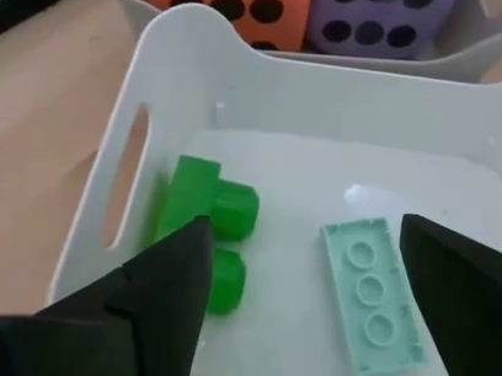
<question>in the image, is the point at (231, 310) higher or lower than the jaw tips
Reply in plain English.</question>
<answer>The point at (231, 310) is lower in the image.</answer>
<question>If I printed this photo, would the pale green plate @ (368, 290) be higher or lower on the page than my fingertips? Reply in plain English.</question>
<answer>The pale green plate @ (368, 290) is lower in the photo.</answer>
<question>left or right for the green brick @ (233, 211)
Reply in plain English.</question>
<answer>The green brick @ (233, 211) lies to the gripper's left.</answer>
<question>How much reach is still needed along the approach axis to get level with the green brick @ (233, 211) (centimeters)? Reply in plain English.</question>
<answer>Along where the gripper points, the separation between its tips and the green brick @ (233, 211) is 5.6 cm.</answer>
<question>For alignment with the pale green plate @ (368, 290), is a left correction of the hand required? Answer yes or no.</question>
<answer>no</answer>
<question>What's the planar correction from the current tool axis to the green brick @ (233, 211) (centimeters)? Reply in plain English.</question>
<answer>The sideways and vertical offset from the gripper's axis to the green brick @ (233, 211) is 2.5 cm to the left and 2.4 cm down.</answer>
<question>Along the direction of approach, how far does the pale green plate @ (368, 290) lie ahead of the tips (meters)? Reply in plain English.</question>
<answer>Counting only the direction the gripper points, the pale green plate @ (368, 290) is ahead of the jaw tips by 0.055 m.</answer>
